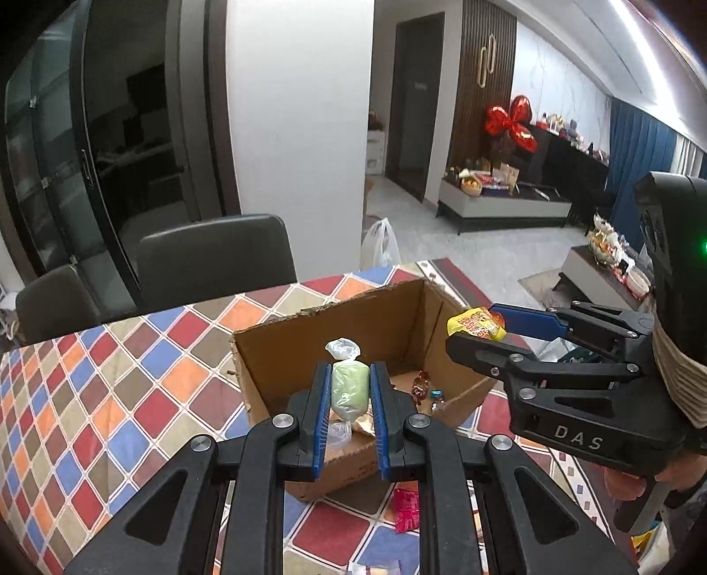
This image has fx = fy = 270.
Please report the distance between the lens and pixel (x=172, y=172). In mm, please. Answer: 2212
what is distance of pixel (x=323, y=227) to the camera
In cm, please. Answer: 131.0
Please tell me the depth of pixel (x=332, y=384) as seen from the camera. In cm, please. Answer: 11.3
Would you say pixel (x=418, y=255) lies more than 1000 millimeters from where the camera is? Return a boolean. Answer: true
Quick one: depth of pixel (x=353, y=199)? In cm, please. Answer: 126.1
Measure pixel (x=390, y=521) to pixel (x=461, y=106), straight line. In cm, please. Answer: 249.8
